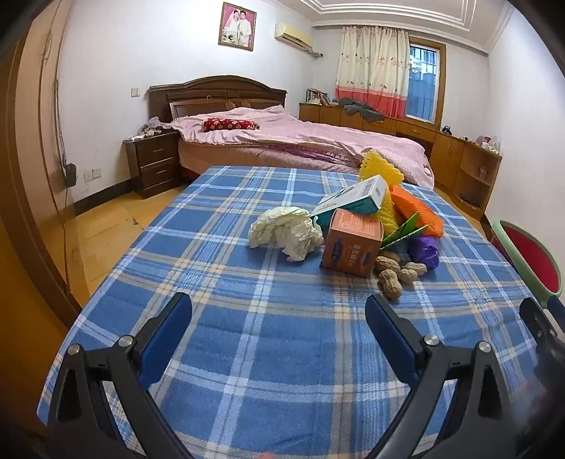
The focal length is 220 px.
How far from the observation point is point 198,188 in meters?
0.358

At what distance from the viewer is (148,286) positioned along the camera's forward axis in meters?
0.168

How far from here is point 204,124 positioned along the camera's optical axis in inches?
59.89

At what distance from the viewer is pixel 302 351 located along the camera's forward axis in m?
0.130

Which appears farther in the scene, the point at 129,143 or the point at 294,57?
the point at 294,57

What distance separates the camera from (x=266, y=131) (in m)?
1.388

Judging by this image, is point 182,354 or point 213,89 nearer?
point 182,354

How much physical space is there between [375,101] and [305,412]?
375.5 cm

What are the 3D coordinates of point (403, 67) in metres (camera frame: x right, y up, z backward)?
(1.889, 2.544, -2.180)

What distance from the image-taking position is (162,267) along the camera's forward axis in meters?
0.192

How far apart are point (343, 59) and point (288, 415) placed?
4.120m

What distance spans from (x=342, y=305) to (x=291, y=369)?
0.070 metres

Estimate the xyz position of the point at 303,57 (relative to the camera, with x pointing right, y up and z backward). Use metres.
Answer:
(0.415, 3.016, -2.807)

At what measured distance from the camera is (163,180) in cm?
164.3

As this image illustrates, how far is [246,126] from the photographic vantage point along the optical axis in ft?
4.824

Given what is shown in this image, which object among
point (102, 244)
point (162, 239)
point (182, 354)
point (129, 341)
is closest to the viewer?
point (129, 341)

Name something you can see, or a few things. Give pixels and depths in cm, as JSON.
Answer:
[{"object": "blue plaid tablecloth", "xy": [247, 353], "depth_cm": 12.8}]

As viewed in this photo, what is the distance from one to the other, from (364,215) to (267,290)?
0.119 metres
